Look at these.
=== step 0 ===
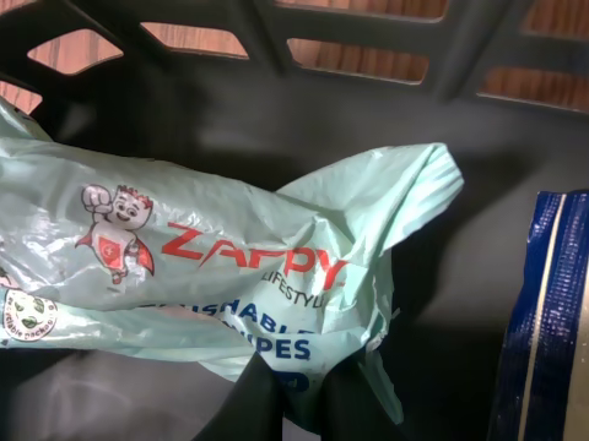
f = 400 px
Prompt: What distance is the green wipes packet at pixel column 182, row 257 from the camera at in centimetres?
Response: About 7.5 centimetres

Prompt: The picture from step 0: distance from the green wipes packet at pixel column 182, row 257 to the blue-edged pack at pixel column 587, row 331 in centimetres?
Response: About 8.3 centimetres

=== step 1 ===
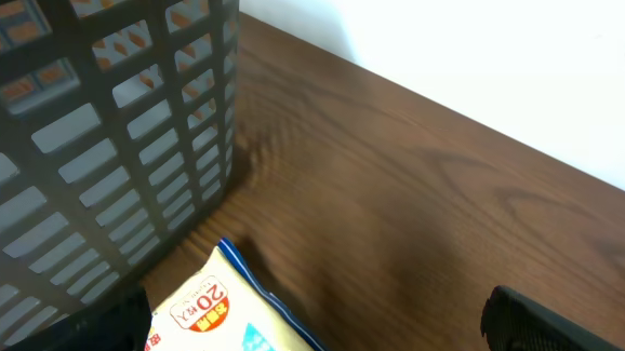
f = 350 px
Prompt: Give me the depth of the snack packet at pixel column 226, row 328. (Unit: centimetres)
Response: About 23.9 centimetres

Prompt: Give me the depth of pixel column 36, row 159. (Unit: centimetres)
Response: About 14.2 centimetres

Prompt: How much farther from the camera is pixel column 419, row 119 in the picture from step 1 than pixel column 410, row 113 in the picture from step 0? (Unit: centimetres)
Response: 35.6 centimetres

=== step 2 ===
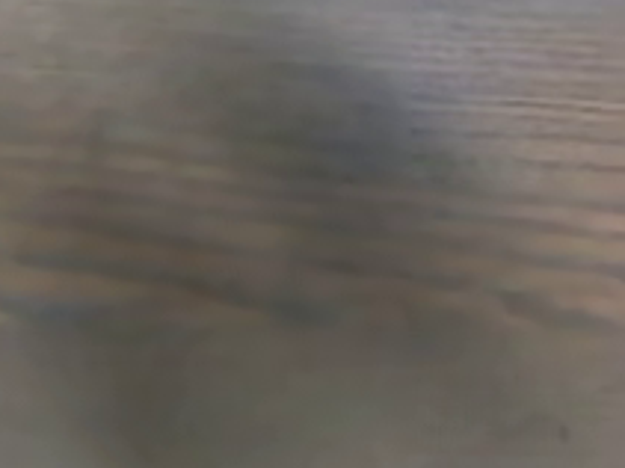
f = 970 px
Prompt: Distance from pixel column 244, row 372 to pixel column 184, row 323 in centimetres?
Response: About 2.6 centimetres

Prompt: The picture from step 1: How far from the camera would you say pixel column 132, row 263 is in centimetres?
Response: About 25.4 centimetres

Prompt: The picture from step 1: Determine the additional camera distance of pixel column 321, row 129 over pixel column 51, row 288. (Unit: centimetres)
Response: About 23.2 centimetres

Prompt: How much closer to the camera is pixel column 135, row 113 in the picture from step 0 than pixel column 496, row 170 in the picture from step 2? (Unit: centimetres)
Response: 25.7 centimetres

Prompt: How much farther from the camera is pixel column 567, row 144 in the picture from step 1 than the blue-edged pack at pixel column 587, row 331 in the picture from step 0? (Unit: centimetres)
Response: 33.4 centimetres

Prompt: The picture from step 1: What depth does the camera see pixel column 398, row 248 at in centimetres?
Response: About 33.6 centimetres

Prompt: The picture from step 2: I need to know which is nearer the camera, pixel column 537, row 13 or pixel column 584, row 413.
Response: Pixel column 584, row 413

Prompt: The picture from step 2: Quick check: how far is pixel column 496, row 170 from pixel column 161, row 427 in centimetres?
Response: About 15.5 centimetres

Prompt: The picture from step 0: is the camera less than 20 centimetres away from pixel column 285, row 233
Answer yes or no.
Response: Yes

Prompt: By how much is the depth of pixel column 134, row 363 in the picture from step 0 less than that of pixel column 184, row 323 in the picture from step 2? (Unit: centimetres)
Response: 20.9 centimetres

